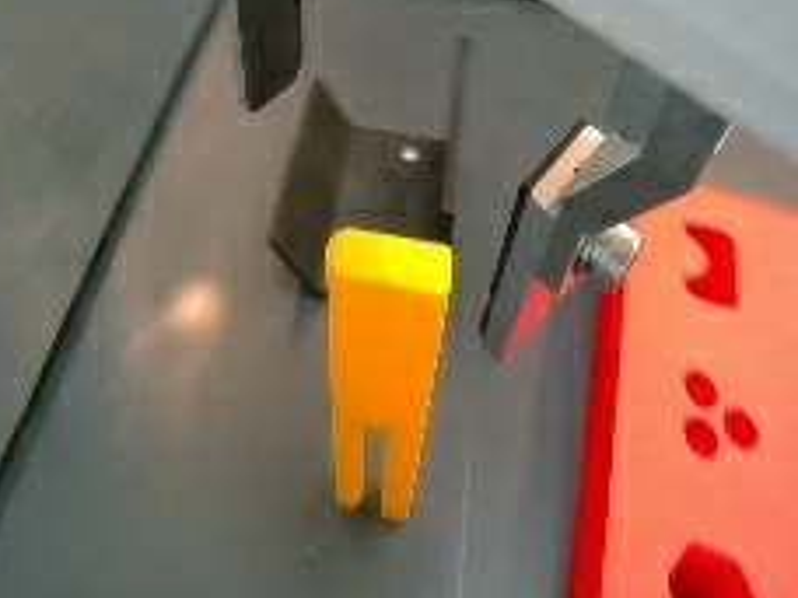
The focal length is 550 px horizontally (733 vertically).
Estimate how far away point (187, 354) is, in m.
0.334
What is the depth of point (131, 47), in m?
0.415
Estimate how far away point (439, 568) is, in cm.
27.6
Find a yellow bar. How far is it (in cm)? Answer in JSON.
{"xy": [390, 295], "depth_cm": 17.2}
